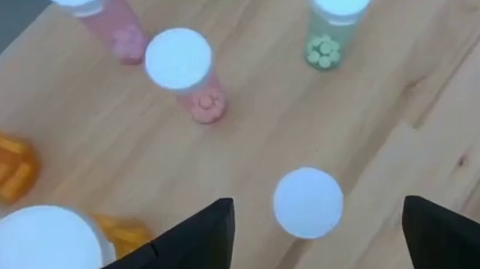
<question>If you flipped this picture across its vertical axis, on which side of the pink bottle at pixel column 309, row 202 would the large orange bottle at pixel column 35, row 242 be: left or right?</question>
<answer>right</answer>
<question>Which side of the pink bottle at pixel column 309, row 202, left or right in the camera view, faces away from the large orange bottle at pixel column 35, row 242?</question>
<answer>right</answer>
